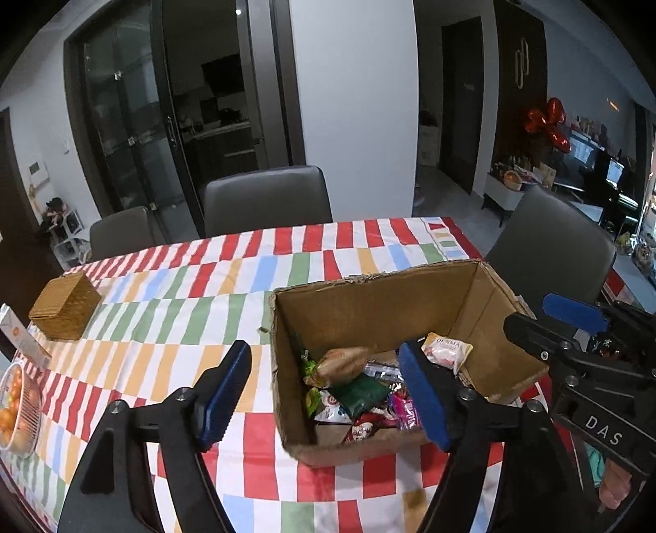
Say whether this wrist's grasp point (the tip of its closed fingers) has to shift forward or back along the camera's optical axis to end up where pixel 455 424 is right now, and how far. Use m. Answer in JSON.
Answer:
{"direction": "back", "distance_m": 0.065}

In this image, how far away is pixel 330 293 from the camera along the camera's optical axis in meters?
0.240

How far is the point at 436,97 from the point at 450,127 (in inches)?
20.21

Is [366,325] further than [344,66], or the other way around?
[344,66]

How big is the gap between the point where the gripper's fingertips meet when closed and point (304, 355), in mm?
169

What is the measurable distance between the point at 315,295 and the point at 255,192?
1.768 feet

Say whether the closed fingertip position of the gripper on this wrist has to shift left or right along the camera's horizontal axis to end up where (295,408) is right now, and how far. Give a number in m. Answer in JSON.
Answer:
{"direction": "left", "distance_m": 0.025}

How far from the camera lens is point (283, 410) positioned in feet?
0.502

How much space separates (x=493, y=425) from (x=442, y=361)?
220 millimetres

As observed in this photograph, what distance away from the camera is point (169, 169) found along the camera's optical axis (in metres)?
1.262

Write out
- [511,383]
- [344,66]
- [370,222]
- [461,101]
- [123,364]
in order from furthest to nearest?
[461,101], [344,66], [370,222], [123,364], [511,383]

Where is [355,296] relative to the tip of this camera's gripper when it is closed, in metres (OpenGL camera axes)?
(0.030, 0.017, -0.117)

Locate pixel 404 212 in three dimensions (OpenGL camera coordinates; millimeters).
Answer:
(475, 399, -1429)

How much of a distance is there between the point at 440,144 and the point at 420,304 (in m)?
3.506

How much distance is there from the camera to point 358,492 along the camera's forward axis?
0.662 feet

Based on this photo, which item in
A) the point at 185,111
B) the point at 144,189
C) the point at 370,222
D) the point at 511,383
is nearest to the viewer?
the point at 511,383

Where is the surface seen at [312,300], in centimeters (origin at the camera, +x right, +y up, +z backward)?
(-1.2, -2.1, -24.2)

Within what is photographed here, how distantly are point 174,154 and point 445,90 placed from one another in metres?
3.168

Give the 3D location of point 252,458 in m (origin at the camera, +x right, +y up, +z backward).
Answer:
(-0.086, -0.215, -0.237)

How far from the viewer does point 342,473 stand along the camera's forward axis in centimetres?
22.0

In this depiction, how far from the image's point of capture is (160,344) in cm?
36.7

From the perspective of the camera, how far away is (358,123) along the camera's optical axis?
1072 millimetres

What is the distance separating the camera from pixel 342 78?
0.909 m

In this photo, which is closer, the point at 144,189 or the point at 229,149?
the point at 144,189

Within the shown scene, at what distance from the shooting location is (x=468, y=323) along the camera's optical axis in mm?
284

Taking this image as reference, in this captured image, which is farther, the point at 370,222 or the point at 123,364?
the point at 370,222

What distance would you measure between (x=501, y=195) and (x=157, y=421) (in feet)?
8.177
